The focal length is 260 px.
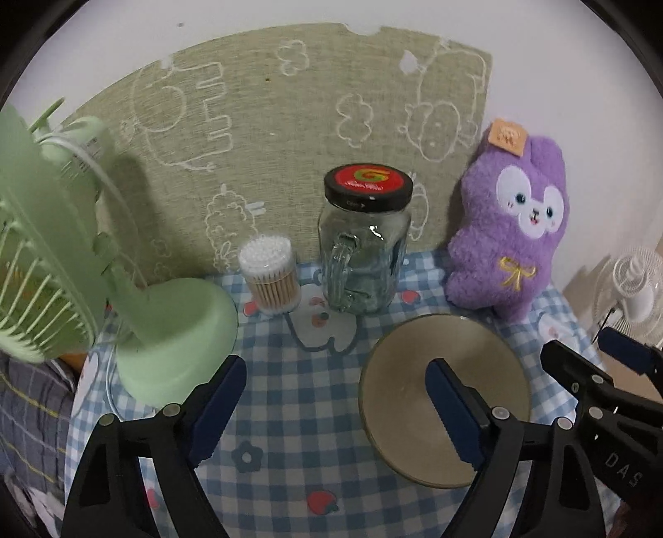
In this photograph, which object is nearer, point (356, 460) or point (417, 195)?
point (356, 460)

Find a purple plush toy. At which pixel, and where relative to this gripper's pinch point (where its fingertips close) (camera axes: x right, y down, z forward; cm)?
(509, 231), offset (16.9, -9.0, 6.8)

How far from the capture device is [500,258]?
21.3 centimetres

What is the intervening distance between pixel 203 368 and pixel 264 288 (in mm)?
100

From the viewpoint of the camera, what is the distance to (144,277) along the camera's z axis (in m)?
0.302

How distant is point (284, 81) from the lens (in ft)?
0.547

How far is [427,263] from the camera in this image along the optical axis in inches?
12.43

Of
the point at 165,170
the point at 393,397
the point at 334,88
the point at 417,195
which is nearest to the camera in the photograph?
the point at 393,397

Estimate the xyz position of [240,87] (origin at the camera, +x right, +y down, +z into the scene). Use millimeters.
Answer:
(-84, -181, 163)

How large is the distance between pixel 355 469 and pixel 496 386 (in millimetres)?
127

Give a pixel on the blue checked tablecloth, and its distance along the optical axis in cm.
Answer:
[298, 397], 21.0 cm

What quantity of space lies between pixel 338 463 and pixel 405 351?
106 millimetres

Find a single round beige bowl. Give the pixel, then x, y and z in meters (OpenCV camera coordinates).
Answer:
[404, 372], at (0.050, 0.060, 0.171)

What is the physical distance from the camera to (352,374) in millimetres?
224

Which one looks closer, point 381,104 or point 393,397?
point 393,397

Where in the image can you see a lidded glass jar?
(365, 248)

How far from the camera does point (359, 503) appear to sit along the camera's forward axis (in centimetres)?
14.4

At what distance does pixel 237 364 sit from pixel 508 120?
1.133ft

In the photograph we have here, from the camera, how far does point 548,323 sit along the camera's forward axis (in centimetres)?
24.0

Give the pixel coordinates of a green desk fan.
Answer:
(174, 331)

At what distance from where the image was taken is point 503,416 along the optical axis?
0.064 meters

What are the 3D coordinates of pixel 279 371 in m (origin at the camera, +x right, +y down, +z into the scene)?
(-0.052, 0.077, 0.227)
